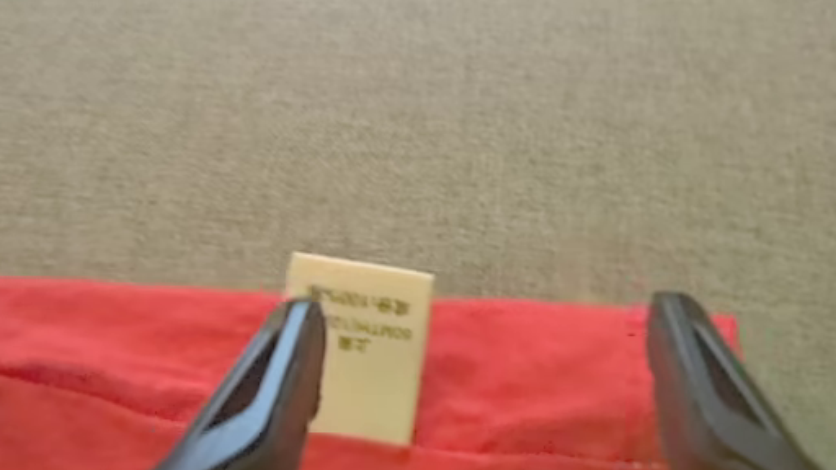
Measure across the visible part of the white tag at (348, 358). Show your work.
Physical size ≈ 3.3 cm
Edges: (338, 434), (362, 263)
Apparent size = √((362 − 338)² + (434 − 263)²) = 173 px
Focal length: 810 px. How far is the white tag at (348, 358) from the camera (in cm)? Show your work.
Distance = focal length × physical size / apparent size = 810 × 3.3 / 173 = 15.5 cm
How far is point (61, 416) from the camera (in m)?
0.148
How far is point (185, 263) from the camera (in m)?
0.191
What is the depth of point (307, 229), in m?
0.196
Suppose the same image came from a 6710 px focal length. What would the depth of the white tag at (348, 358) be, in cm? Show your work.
Distance = focal length × physical size / apparent size = 6710 × 3.3 / 173 = 128.0 cm
